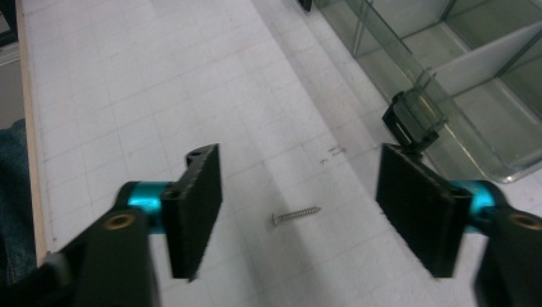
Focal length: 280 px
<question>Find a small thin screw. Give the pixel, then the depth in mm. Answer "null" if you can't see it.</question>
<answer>(294, 215), 140 millimeters</answer>
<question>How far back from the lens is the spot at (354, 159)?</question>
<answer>148 millimeters</answer>
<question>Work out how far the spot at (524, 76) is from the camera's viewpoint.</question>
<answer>142 millimeters</answer>
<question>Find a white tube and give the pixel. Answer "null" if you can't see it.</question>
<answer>null</answer>
